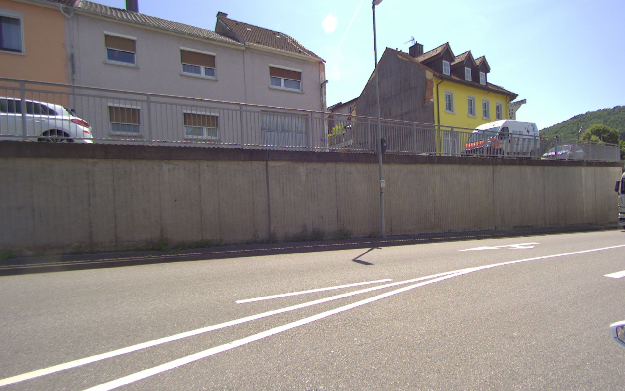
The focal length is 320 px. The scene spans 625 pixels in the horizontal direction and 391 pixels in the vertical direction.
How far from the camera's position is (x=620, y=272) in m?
6.95

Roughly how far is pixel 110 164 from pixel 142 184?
0.81m

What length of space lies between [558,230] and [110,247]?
19713 mm

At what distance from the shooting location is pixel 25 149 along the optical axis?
6829 millimetres

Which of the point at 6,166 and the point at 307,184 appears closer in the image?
the point at 6,166

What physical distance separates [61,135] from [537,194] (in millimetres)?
21567

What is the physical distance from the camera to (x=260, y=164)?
9665 millimetres

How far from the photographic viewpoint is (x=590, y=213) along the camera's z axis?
22.0 m

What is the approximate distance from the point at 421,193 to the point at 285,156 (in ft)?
20.8

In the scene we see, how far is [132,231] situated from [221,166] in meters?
2.74

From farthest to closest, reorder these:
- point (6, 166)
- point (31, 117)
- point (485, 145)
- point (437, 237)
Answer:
point (485, 145), point (437, 237), point (31, 117), point (6, 166)

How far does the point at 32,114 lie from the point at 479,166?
16702mm

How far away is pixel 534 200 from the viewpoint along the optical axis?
1814 centimetres

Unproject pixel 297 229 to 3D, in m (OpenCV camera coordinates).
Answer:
(-0.55, 0.99, 10.29)

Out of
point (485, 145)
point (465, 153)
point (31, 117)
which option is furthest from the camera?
point (465, 153)

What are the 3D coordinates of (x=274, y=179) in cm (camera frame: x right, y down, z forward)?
(-124, -56, 990)

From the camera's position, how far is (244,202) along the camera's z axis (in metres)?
9.38

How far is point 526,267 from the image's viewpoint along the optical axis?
724cm

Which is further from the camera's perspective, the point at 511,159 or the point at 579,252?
the point at 511,159

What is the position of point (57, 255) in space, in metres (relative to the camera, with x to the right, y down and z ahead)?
(-5.59, 1.20, 6.98)

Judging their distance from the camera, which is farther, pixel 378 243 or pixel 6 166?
pixel 378 243

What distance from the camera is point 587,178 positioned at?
21.9m

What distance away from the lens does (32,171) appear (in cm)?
696
